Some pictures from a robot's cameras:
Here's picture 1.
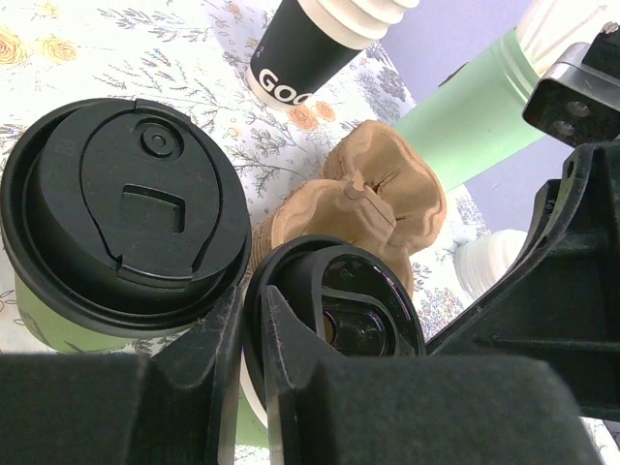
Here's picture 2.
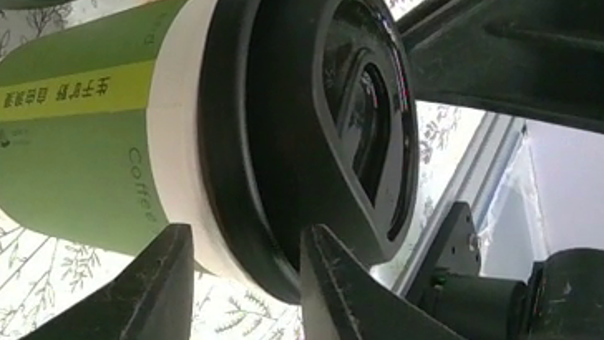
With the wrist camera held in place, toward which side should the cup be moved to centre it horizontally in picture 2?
right

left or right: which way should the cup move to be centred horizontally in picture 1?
left

